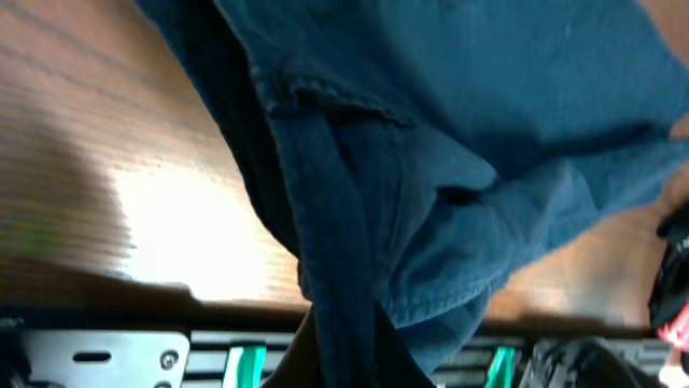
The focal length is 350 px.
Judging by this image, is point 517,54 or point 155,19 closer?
point 155,19

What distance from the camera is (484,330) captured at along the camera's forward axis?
1.067 ft

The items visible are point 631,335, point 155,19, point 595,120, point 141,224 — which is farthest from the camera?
point 631,335

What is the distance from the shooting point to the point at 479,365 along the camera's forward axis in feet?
1.048

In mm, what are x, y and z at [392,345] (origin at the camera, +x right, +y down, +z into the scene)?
(9, 29, 67)

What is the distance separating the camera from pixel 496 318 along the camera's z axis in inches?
13.08

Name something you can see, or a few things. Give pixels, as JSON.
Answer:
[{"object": "blue cloth", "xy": [432, 128]}]

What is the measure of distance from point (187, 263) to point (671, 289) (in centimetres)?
54.9

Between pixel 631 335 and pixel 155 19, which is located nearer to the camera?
pixel 155 19

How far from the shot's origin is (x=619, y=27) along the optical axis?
0.279 metres

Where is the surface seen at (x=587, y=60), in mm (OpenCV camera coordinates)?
(191, -106, 276)

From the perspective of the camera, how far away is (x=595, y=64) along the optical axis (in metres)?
0.280

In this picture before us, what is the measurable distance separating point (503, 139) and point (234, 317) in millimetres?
232

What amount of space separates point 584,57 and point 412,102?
16.1cm

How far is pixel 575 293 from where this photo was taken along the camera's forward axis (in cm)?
37.7

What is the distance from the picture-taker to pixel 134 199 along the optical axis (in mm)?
190

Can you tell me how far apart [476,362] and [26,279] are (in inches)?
13.12

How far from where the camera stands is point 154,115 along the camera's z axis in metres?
0.185
